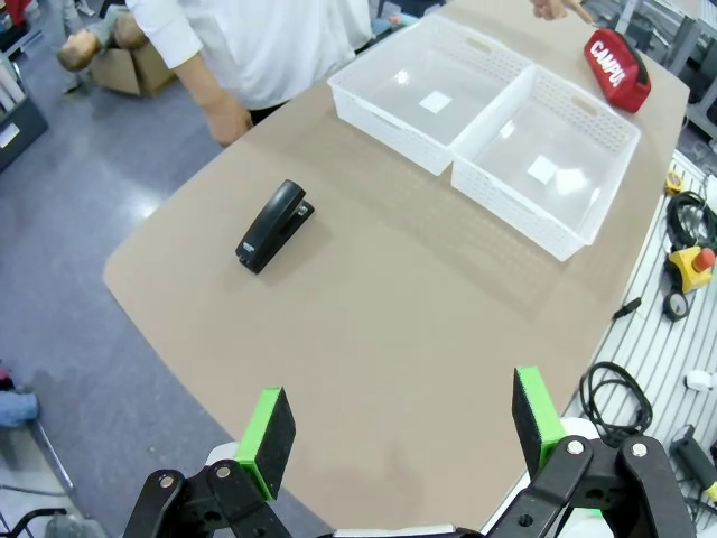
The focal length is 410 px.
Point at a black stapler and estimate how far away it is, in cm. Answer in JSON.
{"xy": [287, 210], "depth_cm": 48.7}
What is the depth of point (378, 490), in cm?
40.1
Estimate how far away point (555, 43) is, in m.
0.74
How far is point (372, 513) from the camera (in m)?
0.39
